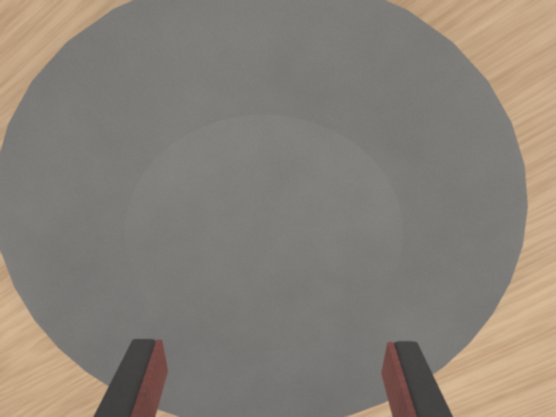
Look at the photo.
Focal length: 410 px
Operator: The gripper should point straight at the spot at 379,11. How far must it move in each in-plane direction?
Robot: 32 mm right / 64 mm up
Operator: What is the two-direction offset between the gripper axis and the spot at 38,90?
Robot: 80 mm left / 40 mm up
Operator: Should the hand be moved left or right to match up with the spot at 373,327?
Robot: Right
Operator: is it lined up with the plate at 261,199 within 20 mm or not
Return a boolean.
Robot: True
